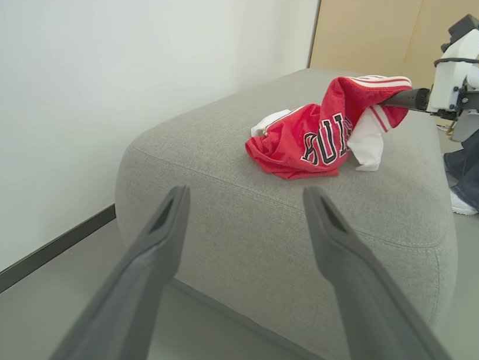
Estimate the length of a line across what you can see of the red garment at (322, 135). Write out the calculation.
Actual size ≈ 22.8 cm
Edges: (270, 173), (405, 77)
Size in the image = sqrt((405 - 270)^2 + (173 - 77)^2) = 166 px
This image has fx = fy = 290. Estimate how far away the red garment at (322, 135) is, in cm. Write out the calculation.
Depth = focal length * actual size / size in the image = 290 * 22.8 / 166 = 39.8 cm
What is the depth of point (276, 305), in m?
0.394
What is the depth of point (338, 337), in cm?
36.5
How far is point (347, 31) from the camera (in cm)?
173.8
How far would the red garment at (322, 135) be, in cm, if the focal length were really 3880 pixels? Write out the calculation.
Depth = focal length * actual size / size in the image = 3880 * 22.8 / 166 = 532.9 cm
